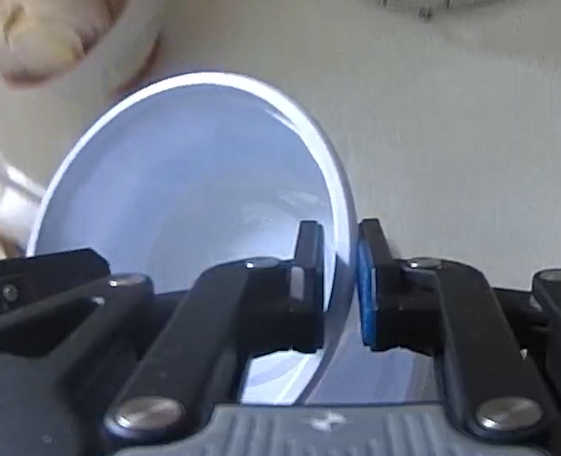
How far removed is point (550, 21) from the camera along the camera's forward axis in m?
0.26

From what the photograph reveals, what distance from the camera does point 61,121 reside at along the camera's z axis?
0.40m

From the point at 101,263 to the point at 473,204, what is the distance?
0.16m

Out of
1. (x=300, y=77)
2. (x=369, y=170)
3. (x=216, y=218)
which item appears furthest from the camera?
(x=300, y=77)

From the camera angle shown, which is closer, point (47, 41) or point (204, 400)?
point (204, 400)

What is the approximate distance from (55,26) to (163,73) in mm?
90

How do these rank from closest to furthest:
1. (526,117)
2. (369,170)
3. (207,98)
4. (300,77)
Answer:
(207,98)
(526,117)
(369,170)
(300,77)

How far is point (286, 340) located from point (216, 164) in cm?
9.5

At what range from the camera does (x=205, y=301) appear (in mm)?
89

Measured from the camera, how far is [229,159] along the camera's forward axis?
0.604ft

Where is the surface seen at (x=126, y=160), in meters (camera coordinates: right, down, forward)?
(-0.048, -0.020, 0.188)

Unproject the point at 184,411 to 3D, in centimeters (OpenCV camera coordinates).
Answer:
(-1.0, 2.0, 6.2)

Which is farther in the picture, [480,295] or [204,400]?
[480,295]

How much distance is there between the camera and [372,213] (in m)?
0.28

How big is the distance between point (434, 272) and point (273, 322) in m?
0.03

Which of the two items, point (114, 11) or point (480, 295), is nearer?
point (480, 295)

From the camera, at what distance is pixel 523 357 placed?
0.07 m

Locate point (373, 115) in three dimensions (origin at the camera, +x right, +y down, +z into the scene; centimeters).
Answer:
(4.6, -5.4, 29.2)

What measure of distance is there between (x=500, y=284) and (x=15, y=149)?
1.101 ft

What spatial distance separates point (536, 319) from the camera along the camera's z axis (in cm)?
8.6

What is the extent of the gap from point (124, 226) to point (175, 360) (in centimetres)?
13.0

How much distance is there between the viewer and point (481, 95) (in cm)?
26.9

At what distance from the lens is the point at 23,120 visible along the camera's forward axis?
0.42 m
